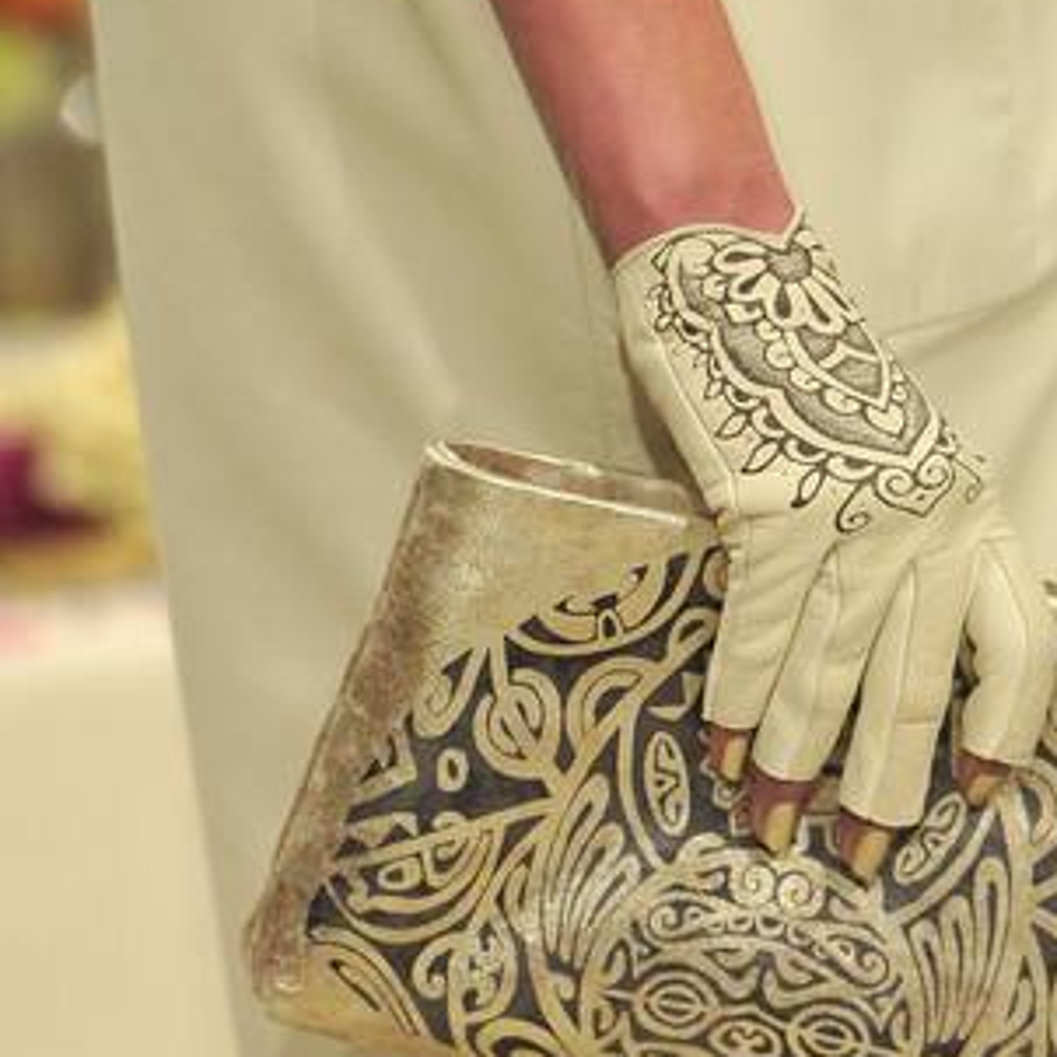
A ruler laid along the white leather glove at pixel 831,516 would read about 0.6 ft.
